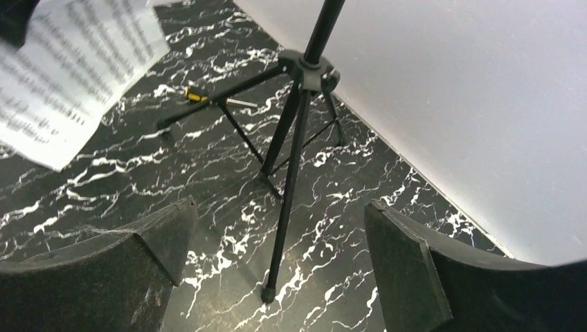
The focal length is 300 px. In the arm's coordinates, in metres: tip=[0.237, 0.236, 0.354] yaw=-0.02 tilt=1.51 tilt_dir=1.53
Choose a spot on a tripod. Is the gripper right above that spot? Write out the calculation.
Tripod: pixel (309, 68)
Spot straight below the gripper: (221, 321)
Error right in the picture ≈ 0.049 m
Error up in the picture ≈ 0.218 m
Picture right, in the arm's axes = (cos(yaw), sin(yaw)) = (cos(-0.02), sin(-0.02)) = (1.000, -0.020)
Picture up, in the arm's axes = (-sin(yaw), cos(yaw)) = (0.020, 1.000)
Move = error right * picture right + error up * picture up = 0.049 * (1.000, -0.020) + 0.218 * (0.020, 1.000) = (0.053, 0.217) m
Goal = tip + move = (0.237, 0.236) + (0.053, 0.217) = (0.290, 0.453) m
Distance to move = sqrt(0.053^2 + 0.217^2) = 0.223 m
Lined up (within 0.02 m)? 0.223 >= 0.02, so no
